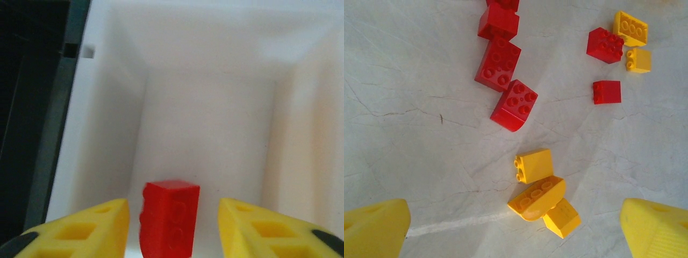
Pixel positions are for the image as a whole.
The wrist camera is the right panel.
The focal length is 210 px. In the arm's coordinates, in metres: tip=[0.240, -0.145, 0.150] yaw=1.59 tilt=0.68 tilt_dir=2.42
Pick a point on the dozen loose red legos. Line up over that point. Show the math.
Dozen loose red legos: at (499, 64)
Where the gripper would land: (450, 168)
Error right in the picture ≈ 0.043 m
Error up in the picture ≈ 0.103 m
Picture right, in the arm's axes = (cos(yaw), sin(yaw)) = (cos(1.59), sin(1.59)) = (-0.019, 1.000)
Picture up, in the arm's axes = (-sin(yaw), cos(yaw)) = (-1.000, -0.019)
Move = error right × picture right + error up × picture up = 0.043 × (-0.019, 1.000) + 0.103 × (-1.000, -0.019) = (-0.104, 0.041) m
Target = tip + move = (0.240, -0.145) + (-0.104, 0.041) = (0.136, -0.104) m
Distance to move = √((-0.104)² + 0.041²) = 0.112 m
Lined up before the move (within 0.02 m)? 0.112 ≥ 0.02, so no
